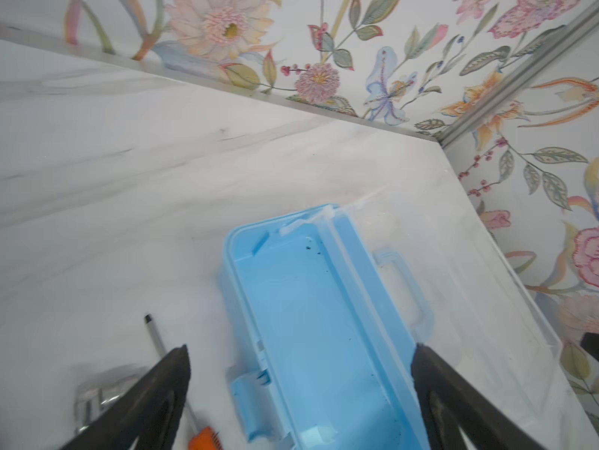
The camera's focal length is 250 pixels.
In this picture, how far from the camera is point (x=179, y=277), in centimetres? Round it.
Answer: 26
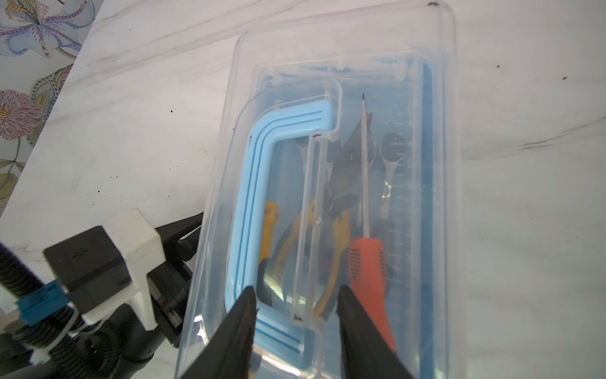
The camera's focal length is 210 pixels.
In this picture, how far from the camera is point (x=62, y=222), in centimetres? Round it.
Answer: 35
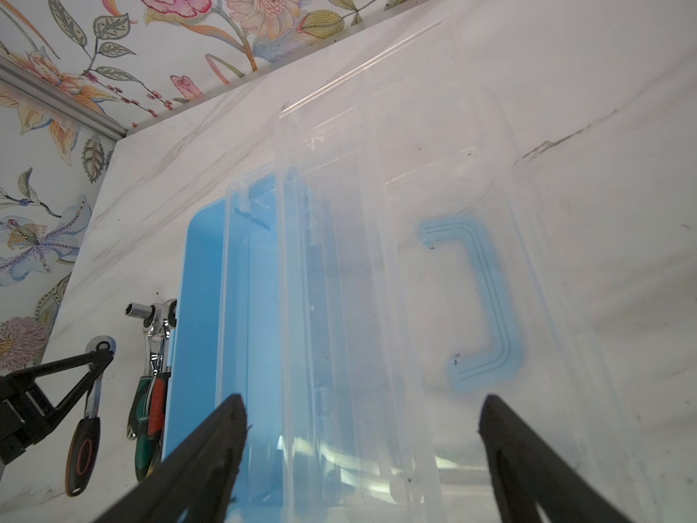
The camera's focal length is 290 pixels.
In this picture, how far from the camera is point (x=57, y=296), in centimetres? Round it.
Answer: 64
